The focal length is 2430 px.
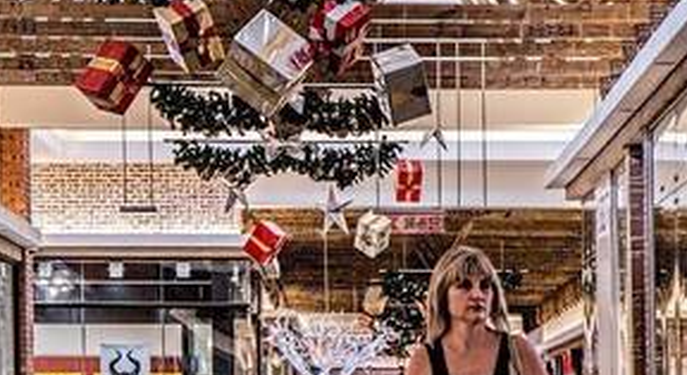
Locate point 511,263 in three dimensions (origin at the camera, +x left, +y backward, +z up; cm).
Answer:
(-298, -4345, -136)

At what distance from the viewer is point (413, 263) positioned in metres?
44.2

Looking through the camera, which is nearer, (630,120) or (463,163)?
(630,120)

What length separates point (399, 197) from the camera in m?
22.4

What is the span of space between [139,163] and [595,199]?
29.3 feet

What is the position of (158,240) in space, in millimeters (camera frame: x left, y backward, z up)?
(2477, -32561, -701)

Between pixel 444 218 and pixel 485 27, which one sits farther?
pixel 444 218

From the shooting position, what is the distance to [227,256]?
109 ft

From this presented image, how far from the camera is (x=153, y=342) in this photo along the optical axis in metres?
35.5

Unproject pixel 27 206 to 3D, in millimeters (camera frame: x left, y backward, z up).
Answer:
(3525, -27013, -209)

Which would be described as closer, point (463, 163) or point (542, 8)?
point (542, 8)

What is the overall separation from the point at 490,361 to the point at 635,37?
14.2 metres

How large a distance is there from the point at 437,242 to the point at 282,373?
3.54 m

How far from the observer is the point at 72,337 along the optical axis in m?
35.6

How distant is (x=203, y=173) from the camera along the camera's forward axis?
2175 cm

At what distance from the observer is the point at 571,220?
3577 cm

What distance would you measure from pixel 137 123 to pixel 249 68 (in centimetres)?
1672

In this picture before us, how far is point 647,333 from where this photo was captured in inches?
808

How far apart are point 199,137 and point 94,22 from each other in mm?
2914

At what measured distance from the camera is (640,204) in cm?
2089

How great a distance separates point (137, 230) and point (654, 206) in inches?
535
